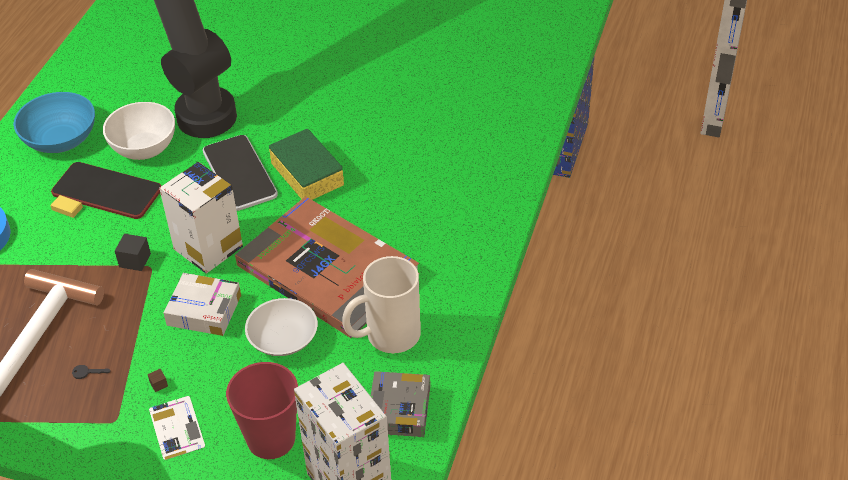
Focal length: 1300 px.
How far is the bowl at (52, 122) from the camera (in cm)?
195.8
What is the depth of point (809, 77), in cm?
355.7
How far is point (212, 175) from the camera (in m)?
1.800
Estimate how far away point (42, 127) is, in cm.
205.5
